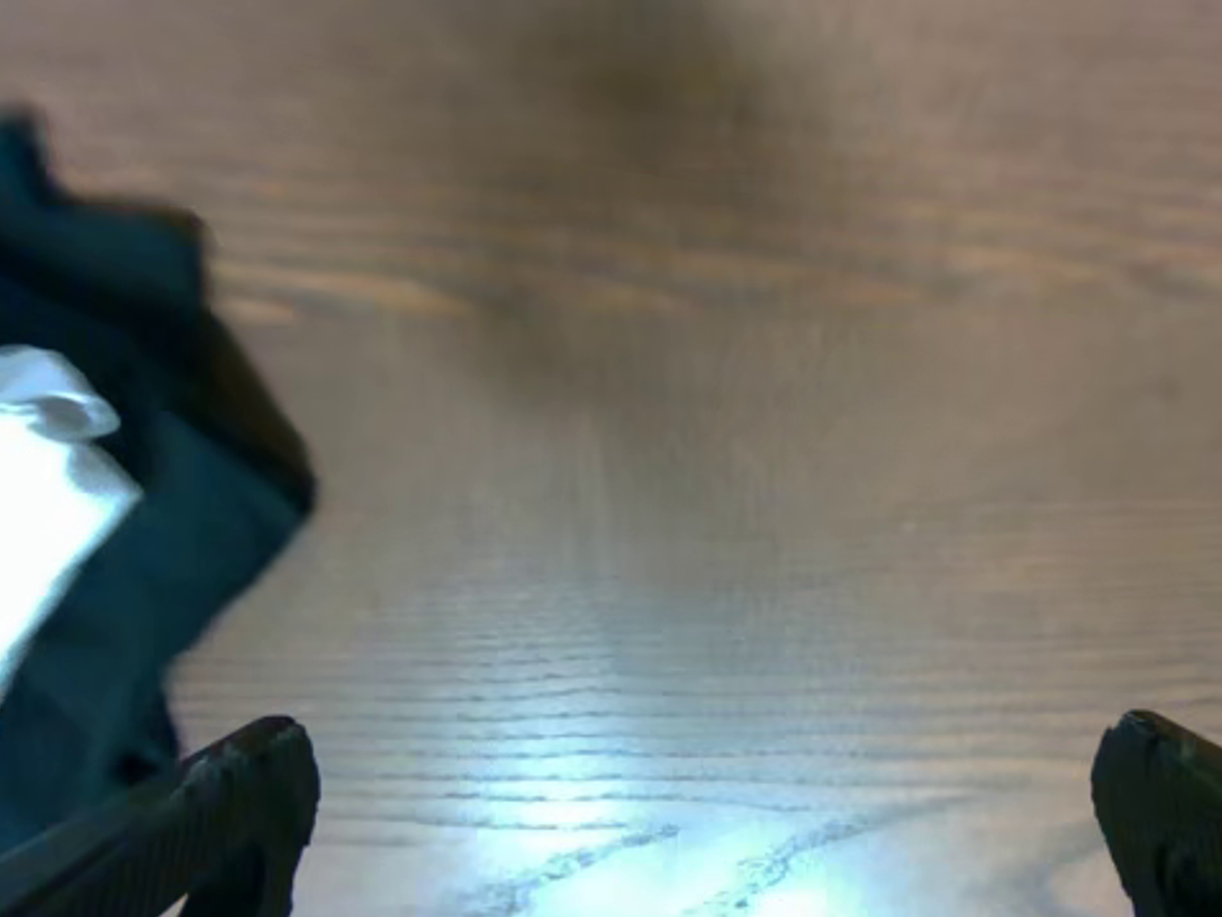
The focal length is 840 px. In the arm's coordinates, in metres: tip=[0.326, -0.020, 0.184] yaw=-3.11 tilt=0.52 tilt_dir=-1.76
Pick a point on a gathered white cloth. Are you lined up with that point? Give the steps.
Gathered white cloth: pixel (11, 497)
Going straight down, the gripper lands at: (635, 586)
Offset right in the image ≈ -0.149 m
Offset up in the image ≈ 0.029 m
Image right, in the arm's axes = (cos(yaw), sin(yaw)) = (cos(-3.11), sin(-3.11)) = (-1.000, -0.032)
Image up, in the arm's axes = (-sin(yaw), cos(yaw)) = (0.032, -1.000)
Move = offset right × image right + offset up × image up = -0.149 × (-1.000, -0.032) + 0.029 × (0.032, -1.000) = (0.150, -0.024) m
New position = tip + move = (0.326, -0.020) + (0.150, -0.024) = (0.476, -0.044) m
Distance to move = √(0.150² + (-0.024)²) = 0.152 m
Lined up (within 0.02 m)? 0.152 ≥ 0.02, so no
